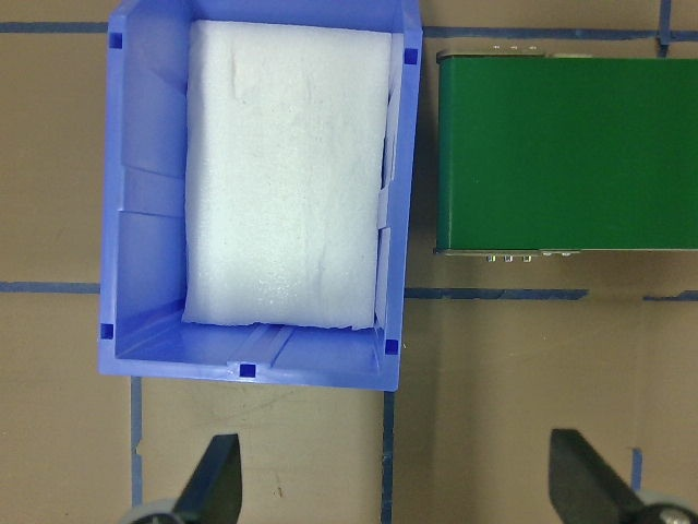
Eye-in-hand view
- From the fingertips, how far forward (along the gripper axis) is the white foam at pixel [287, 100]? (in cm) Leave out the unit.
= 29.1
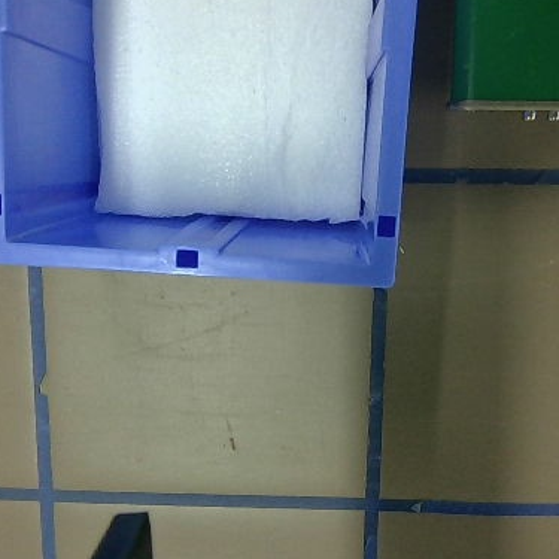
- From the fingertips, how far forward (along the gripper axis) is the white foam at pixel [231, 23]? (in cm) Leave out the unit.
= 27.6
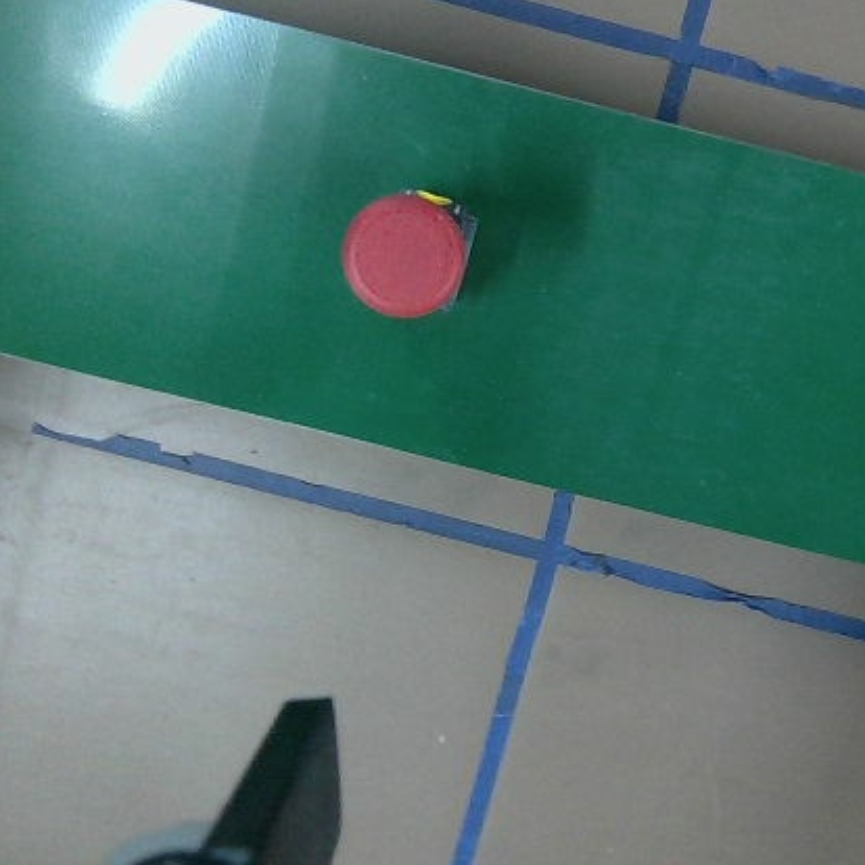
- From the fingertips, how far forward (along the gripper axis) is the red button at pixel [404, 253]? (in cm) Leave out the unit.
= 16.0
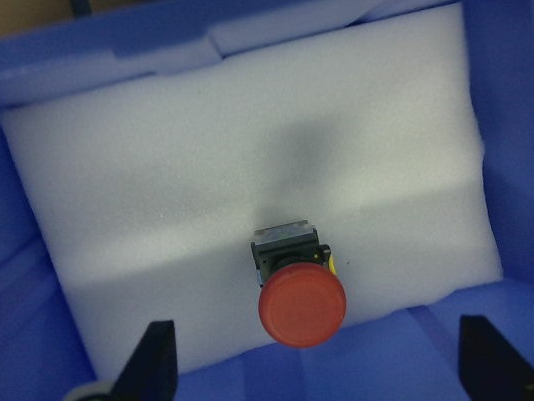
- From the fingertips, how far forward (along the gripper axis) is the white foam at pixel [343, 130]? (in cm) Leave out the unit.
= 11.5
